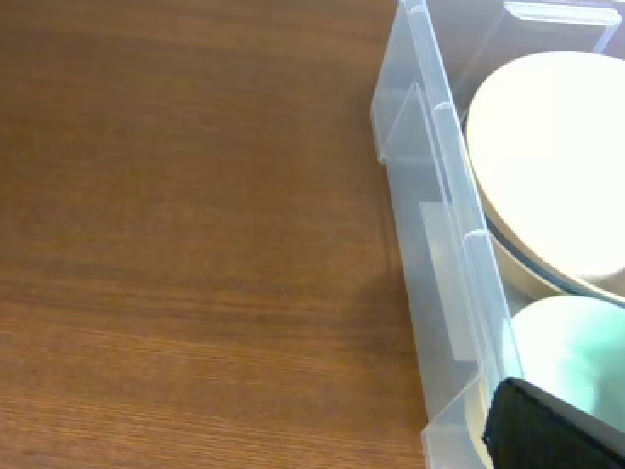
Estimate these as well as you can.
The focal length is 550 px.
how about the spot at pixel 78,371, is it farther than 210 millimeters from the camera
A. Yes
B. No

A

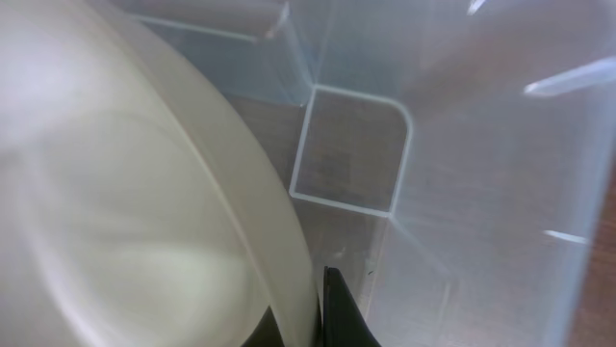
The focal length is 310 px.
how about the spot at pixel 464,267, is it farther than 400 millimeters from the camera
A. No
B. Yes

A

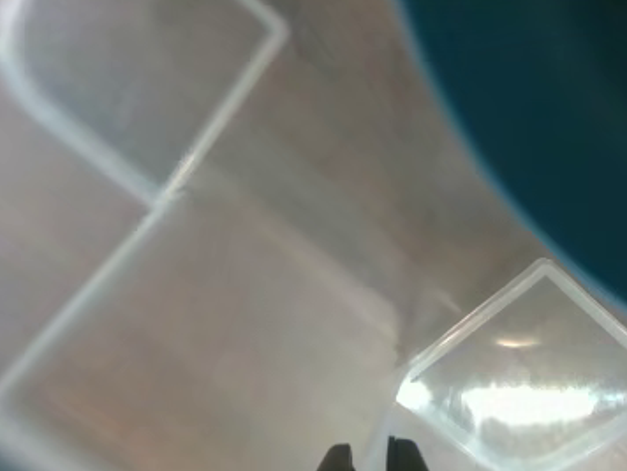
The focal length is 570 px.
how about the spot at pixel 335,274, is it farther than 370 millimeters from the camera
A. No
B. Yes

A

